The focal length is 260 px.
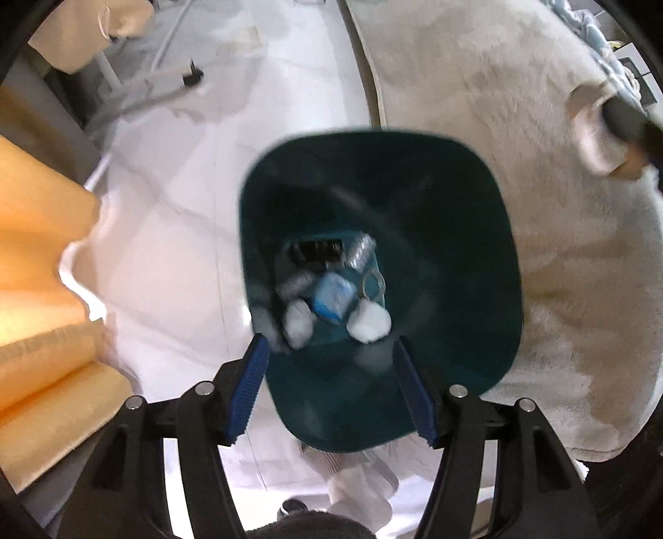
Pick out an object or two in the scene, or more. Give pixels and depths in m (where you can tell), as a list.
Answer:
- blue wrapper (331, 297): 0.404 m
- dark teal trash bin (456, 231): 0.256 m
- beige plush blanket (538, 124)

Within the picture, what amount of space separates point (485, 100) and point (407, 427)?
11.89 inches

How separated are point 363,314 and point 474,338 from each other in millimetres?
196

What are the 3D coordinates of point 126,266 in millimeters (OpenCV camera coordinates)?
(-380, -16, 364)

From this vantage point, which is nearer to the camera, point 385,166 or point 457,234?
point 385,166

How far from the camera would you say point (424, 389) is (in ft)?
0.247

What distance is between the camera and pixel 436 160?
0.200 metres

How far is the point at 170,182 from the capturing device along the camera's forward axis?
0.390 m

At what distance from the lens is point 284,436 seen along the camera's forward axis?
419 millimetres

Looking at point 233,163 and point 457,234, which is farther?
point 233,163

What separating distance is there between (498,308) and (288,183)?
0.224m

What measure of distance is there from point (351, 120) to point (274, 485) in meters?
0.813

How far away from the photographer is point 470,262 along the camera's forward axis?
0.804 ft

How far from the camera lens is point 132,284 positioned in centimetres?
36.6

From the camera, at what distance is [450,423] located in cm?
6.1

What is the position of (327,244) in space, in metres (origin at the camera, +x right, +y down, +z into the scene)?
(-0.004, -0.049, 0.412)

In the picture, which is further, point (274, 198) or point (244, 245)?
point (274, 198)

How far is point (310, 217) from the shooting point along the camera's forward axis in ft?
1.077
